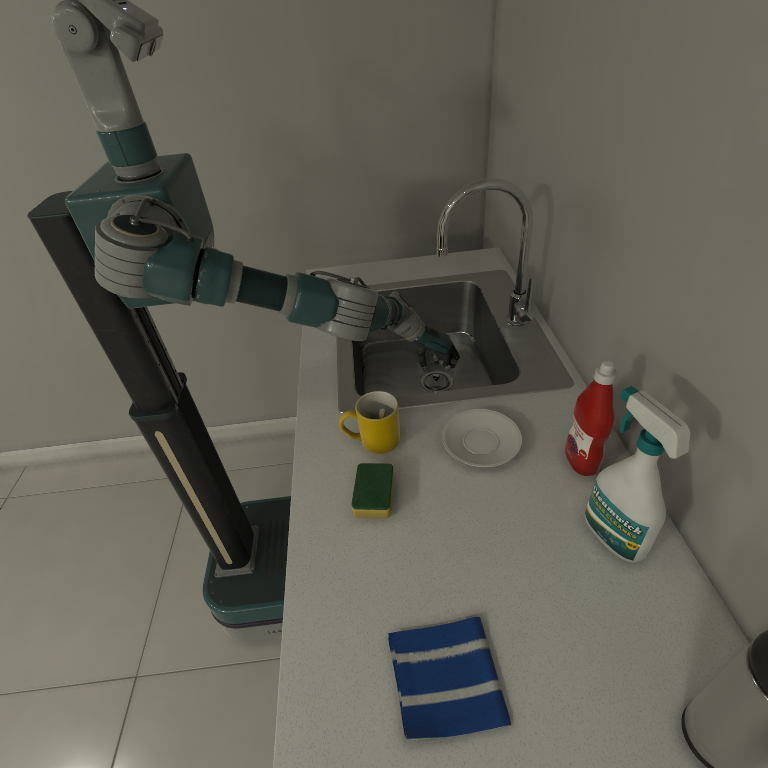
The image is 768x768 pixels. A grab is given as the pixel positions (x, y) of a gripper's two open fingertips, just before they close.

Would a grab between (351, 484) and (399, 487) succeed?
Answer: Yes

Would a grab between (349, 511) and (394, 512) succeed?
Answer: Yes

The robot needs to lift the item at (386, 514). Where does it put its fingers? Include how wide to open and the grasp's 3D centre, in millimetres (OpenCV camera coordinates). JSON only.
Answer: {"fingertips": [[350, 492], [398, 494]], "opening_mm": 85, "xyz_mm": [-17, 193, 853]}

